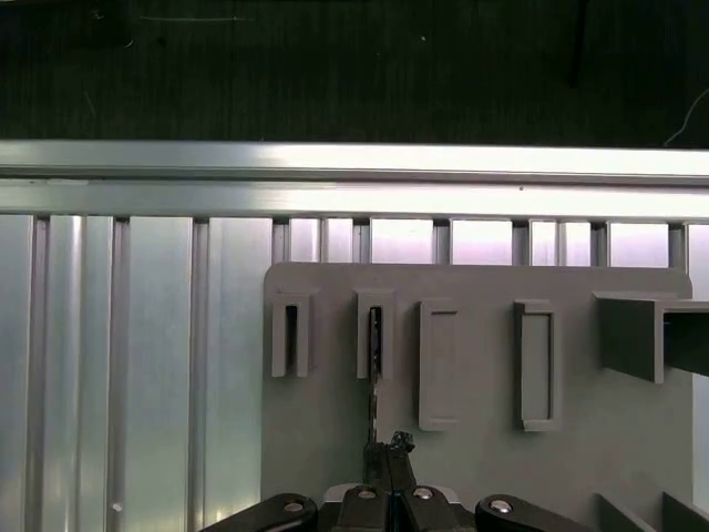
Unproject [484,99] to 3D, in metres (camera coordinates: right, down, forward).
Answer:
(0.311, -0.409, 1.033)

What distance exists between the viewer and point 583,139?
40.88 inches

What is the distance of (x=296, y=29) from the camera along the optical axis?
102.8 centimetres

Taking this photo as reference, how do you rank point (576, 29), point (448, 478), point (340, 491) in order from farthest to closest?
point (576, 29) > point (448, 478) > point (340, 491)

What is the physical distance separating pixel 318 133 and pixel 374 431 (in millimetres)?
914

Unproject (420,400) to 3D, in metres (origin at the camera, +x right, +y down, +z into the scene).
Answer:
(0.030, 0.058, 0.197)

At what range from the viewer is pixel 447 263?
218mm

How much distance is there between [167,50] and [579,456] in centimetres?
115.6

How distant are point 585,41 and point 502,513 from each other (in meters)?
1.24

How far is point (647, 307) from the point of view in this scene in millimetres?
176

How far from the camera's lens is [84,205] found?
215 millimetres

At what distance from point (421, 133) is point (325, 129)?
22.5 cm

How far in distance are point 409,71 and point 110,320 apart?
3.245 feet

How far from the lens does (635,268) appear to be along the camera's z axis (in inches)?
8.39

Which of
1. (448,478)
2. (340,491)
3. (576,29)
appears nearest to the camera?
(340,491)

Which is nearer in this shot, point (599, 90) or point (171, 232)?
point (171, 232)

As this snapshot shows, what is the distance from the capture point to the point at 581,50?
1.01 m

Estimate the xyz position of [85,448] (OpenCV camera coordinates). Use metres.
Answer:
(-0.131, 0.087, 0.213)

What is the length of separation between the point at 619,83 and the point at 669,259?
1058 millimetres

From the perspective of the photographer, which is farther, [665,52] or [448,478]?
[665,52]

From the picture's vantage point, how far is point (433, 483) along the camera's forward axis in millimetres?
208

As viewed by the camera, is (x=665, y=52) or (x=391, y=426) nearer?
(x=391, y=426)

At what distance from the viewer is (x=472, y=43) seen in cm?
103.7
